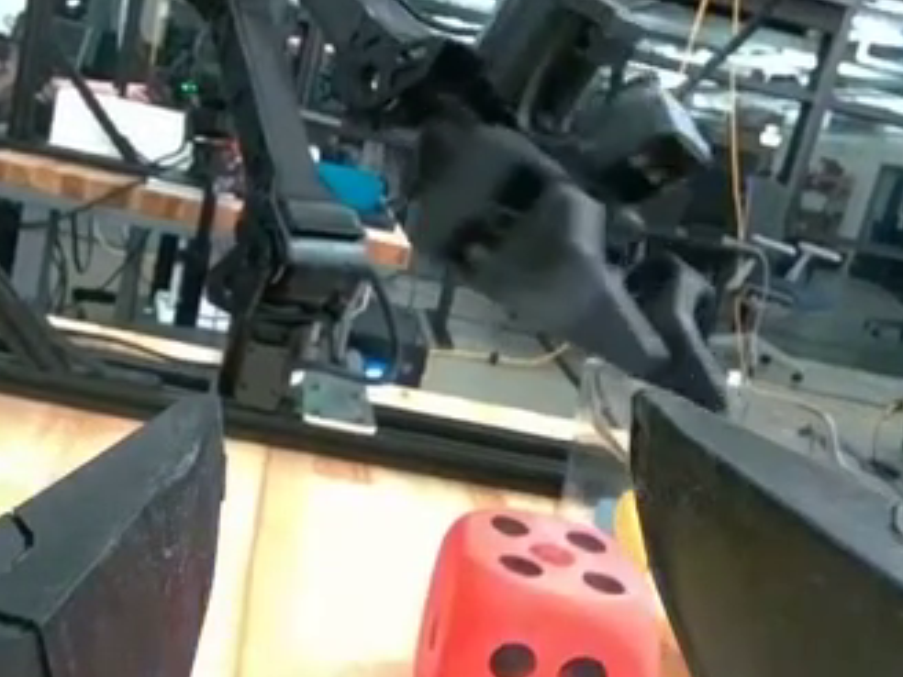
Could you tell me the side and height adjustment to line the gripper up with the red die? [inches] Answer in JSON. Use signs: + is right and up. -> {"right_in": 2.1, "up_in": -6.9}
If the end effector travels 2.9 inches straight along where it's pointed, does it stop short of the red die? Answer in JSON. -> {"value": true}
